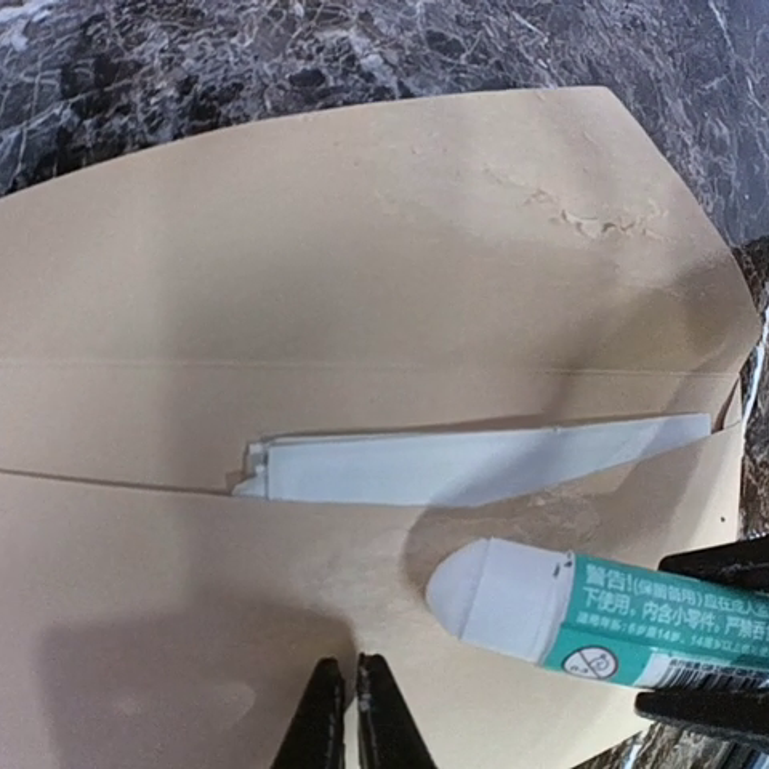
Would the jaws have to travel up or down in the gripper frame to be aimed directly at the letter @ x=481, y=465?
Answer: up
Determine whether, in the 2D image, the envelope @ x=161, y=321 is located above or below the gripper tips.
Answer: above
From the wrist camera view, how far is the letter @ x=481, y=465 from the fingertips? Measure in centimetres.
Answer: 4.9 cm
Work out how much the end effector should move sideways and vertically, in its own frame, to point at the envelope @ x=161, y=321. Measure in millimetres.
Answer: left by 32 mm, then up by 61 mm
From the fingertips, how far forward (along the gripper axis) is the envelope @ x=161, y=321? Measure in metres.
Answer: 0.022 m
